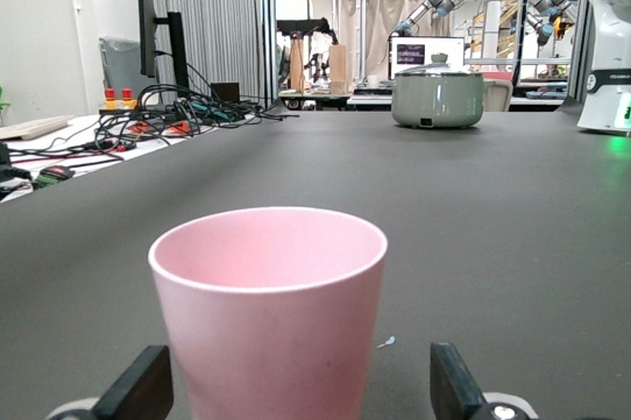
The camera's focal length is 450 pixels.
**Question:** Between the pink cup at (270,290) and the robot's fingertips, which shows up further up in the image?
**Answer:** the pink cup at (270,290)

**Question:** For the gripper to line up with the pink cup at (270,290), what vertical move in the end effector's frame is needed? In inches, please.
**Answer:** up: 1.8 inches

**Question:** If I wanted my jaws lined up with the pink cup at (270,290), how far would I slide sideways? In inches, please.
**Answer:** left: 0.2 inches

